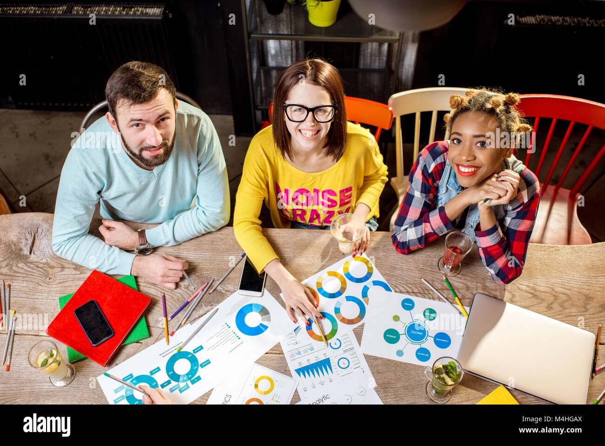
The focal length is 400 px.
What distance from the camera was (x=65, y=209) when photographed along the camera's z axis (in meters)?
1.42

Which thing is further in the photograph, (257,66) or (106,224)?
(257,66)

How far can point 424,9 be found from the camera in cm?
46

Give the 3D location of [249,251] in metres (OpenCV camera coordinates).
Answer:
(-0.19, 0.10, 1.41)

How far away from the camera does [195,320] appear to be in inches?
51.1

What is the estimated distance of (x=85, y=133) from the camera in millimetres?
1434

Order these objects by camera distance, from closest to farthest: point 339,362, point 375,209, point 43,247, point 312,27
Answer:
point 339,362
point 43,247
point 375,209
point 312,27

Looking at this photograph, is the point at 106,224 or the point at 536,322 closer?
the point at 536,322

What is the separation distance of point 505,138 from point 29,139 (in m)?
3.44

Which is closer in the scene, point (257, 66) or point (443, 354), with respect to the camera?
point (443, 354)

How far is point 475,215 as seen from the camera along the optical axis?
4.86ft

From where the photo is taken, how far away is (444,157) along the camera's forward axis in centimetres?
146

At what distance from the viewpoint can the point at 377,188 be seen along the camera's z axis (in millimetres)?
1746

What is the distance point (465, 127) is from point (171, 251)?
110 cm

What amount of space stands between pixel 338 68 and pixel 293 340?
81.7 inches

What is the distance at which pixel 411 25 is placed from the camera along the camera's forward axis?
1.53 feet

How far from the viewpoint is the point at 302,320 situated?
1288 millimetres

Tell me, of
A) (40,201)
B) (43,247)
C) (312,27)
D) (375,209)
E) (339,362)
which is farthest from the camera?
(40,201)

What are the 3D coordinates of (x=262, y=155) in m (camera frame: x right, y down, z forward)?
(-0.16, -0.26, 1.55)

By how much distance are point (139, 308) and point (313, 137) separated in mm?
833

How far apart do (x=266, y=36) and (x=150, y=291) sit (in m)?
1.73

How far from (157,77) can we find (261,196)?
1.83 feet

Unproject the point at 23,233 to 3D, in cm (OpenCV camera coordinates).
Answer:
(-103, 4, 148)
